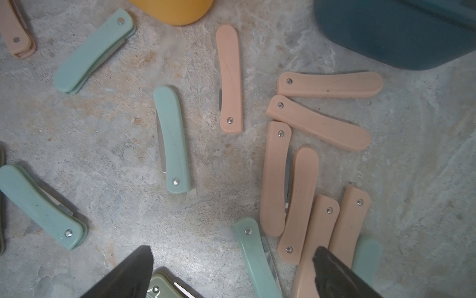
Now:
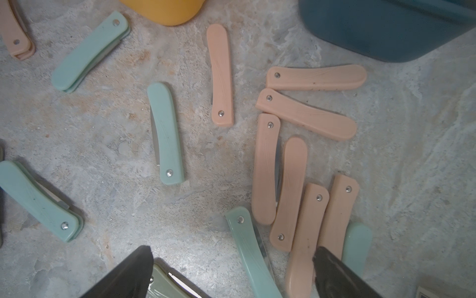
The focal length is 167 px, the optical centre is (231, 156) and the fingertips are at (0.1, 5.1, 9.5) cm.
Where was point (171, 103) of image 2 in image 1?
[178, 107]
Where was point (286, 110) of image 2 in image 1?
[298, 118]
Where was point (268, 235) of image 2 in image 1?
[276, 247]
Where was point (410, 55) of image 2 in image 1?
[428, 64]
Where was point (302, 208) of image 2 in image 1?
[311, 220]
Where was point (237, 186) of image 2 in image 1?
[245, 195]
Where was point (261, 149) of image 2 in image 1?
[271, 158]
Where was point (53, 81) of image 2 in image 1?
[55, 82]
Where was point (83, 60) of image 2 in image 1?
[87, 60]
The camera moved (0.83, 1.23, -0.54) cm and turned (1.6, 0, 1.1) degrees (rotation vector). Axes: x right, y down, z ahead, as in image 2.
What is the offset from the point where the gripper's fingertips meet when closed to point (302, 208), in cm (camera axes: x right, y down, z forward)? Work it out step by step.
Match in image 1: (311, 220)
Lens distortion: small
With the camera's turn undone = (311, 220) rotated by (-1.6, 0, -1.1) degrees = (313, 224)
Parallax in y = 224 - 208 = 16 px
Pixels from centre = 224 - 156 = 68 px
Depth = (focal length * move down - pixels from centre * move ahead) / parallax = (167 * 1.23 - 68 * (-0.54)) / 16 = (205.41 - (-36.72)) / 16 = 242.13 / 16 = 15.1 cm
Right of the camera ~ 6.4 cm
Down from the camera ~ 4.3 cm
Offset = (right, down, depth) - fingertips = (6.4, 4.3, 15.1) - (0.1, 5.1, 9.5) = (6.3, -0.8, 5.6) cm
Between the fingers? no
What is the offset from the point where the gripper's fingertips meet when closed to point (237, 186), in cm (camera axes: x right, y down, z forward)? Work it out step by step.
Match in image 1: (245, 195)
Lens distortion: small
With the camera's turn undone = (245, 195) rotated by (-1.6, 0, -1.1) degrees = (246, 200)
Parallax in y = 200 - 186 = 14 px
Pixels from centre = 200 - 156 = 44 px
Depth = (focal length * move down - pixels from centre * move ahead) / parallax = (167 * 1.23 - 44 * (-0.54)) / 14 = (205.41 - (-23.76)) / 14 = 229.17 / 14 = 16.4 cm
Right of the camera ~ 0.6 cm
Down from the camera ~ 2.7 cm
Offset = (right, down, depth) - fingertips = (0.6, 2.7, 16.4) - (0.1, 5.1, 9.5) = (0.5, -2.4, 6.9) cm
Between the fingers? no
